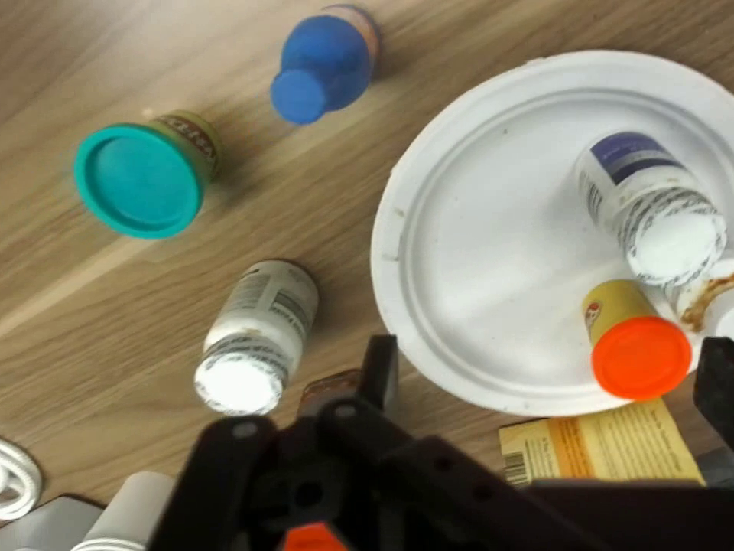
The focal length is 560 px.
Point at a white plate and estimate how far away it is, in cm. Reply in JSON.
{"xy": [490, 251], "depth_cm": 31.6}
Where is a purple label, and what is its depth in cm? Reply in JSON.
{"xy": [626, 151], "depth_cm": 25.4}
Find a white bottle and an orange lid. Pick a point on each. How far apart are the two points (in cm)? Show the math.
White bottle: at (262, 326), depth ≈ 26.5 cm
Orange lid: at (643, 350), depth ≈ 28.4 cm
Difference across the image ≈ 18.7 cm
Depth difference = 28.4 − 26.5 = 1.9 cm
Total distance = √(difference across the image² + depth difference²) = √(18.7² + 1.9²) = 18.8 cm
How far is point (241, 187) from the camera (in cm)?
29.7
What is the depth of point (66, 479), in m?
0.409
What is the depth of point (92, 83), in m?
0.269
